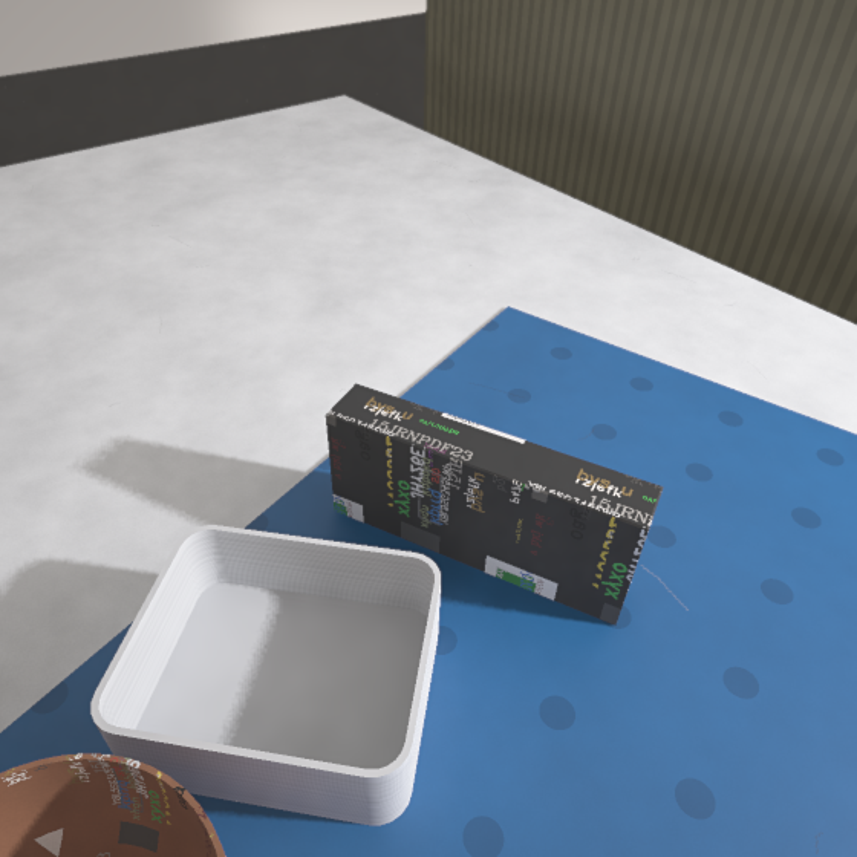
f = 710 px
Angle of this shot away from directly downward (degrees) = 49
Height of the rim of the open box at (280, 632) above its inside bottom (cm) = 3.8
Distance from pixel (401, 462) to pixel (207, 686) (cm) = 12.6
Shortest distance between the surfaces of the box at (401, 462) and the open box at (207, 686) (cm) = 3.4
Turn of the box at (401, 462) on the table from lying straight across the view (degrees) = 27
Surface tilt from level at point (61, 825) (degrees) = 67
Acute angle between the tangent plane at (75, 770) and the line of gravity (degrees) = 3
